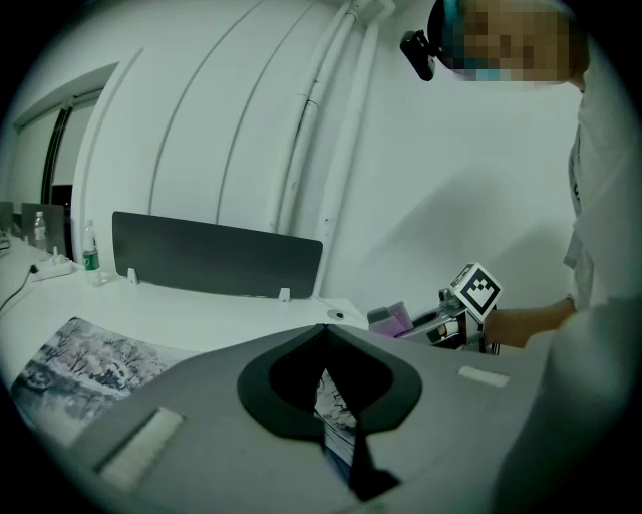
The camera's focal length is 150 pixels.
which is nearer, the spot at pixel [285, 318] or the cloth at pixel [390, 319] cloth at pixel [390, 319]
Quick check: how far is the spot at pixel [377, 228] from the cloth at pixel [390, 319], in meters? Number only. 0.448
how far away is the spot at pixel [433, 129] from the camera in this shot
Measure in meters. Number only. 0.423
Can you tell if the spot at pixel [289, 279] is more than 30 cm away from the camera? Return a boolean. true
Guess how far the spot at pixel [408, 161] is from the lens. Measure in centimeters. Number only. 51.5
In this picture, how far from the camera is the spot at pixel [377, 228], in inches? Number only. 24.1
